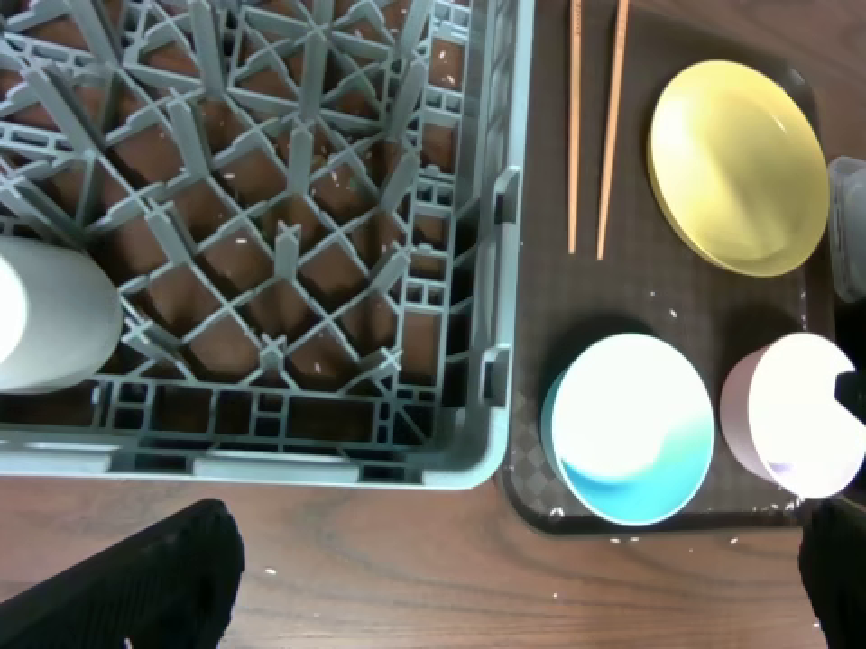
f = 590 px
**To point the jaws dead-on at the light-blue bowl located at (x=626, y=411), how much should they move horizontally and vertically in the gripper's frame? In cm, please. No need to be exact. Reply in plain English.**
Move 8 centimetres to the right and 16 centimetres down.

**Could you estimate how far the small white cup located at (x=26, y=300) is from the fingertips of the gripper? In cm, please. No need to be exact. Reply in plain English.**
roughly 23 centimetres

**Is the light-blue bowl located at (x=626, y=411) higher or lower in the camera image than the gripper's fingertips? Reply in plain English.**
The light-blue bowl located at (x=626, y=411) is higher in the camera image.

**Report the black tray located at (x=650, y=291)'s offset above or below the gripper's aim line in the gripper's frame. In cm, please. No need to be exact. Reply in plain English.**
In gripper coordinates, the vertical correction needed to align with the black tray located at (x=650, y=291) is 10 centimetres down.

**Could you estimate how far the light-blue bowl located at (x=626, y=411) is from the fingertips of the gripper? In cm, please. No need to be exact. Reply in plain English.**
roughly 33 centimetres

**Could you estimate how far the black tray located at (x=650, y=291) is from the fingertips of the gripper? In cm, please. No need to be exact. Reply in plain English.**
roughly 37 centimetres

